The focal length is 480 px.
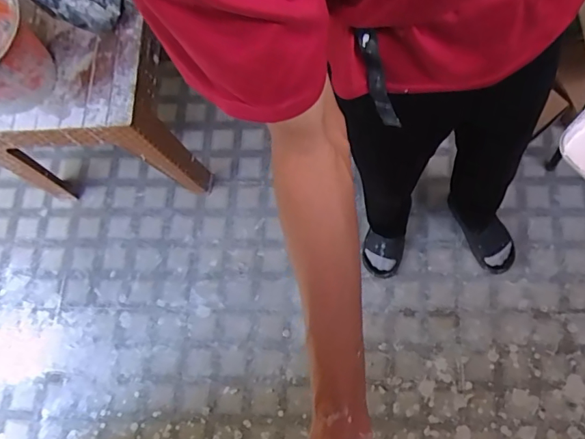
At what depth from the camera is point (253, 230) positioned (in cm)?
150.7

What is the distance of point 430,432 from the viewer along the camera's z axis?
4.058 feet

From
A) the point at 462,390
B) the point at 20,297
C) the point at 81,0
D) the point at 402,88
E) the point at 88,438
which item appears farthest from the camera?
the point at 20,297

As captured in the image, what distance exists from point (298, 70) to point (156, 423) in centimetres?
127.7

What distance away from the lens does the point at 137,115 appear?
3.866ft

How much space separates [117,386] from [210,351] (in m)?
0.26

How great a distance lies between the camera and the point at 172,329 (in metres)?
1.46

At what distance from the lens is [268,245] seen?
1476mm

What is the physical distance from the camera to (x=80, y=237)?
5.199 ft

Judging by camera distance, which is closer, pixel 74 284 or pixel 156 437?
pixel 156 437

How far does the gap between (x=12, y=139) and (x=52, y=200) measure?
1.360 feet

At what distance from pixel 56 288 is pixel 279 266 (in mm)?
656

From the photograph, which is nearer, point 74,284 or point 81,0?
point 81,0

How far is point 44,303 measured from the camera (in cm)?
151.7

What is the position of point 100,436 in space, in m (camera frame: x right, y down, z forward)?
(-0.497, 0.579, 1.378)

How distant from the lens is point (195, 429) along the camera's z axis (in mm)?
1360

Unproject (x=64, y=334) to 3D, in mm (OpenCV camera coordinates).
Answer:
(-634, 329, 1493)

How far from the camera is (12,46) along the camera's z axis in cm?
105.0

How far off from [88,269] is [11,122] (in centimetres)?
51.7

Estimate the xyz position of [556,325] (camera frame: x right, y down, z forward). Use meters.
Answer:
(0.740, 0.297, 1.235)

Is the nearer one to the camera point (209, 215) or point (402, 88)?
point (402, 88)

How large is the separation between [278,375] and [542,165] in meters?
1.00

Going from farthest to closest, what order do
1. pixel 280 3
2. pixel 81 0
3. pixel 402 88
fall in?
pixel 81 0, pixel 402 88, pixel 280 3
